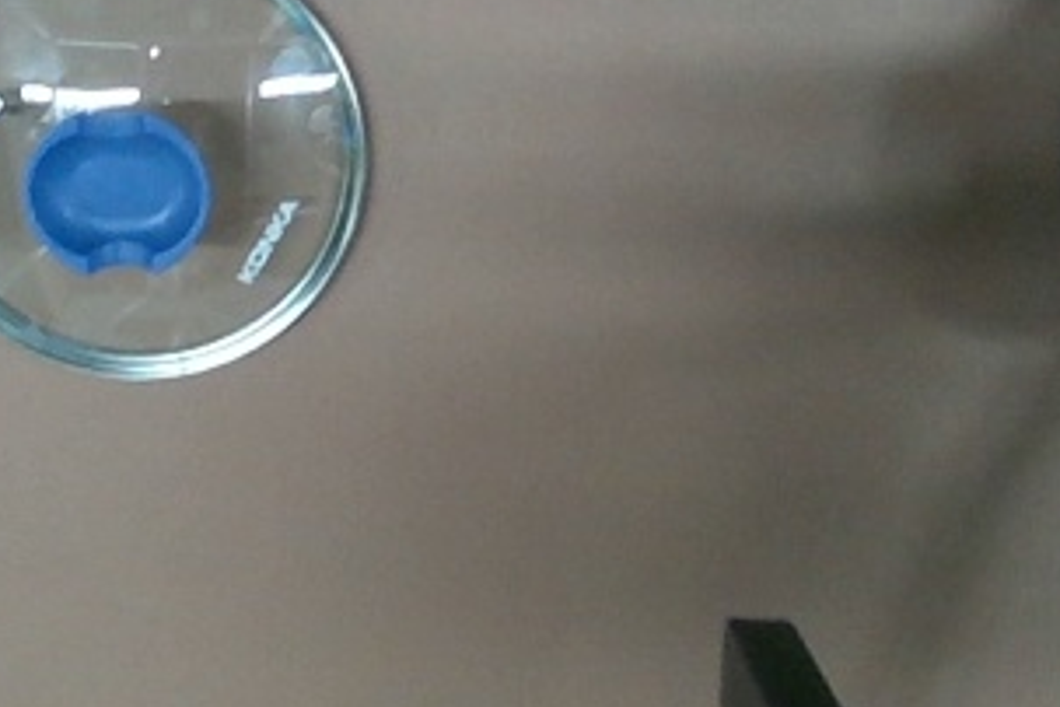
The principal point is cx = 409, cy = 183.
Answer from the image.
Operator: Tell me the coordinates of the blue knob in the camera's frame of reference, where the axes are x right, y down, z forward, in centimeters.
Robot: (-10.0, 0.1, 45.9)
